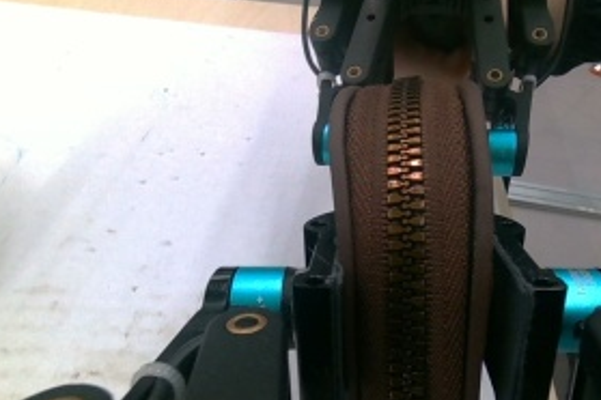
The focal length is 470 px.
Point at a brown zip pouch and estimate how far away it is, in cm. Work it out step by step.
Pixel: (410, 170)
Endpoints: (343, 294), (490, 288)
Span in the image = √((490 − 343)² + (294 − 288)²) = 147 px
Real span ≈ 2.6 cm
Depth = focal length × real span / span in the image = 470 × 2.6 / 147 = 8.3 cm
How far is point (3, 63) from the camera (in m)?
0.359
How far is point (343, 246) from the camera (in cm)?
8.2
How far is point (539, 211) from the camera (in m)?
1.334
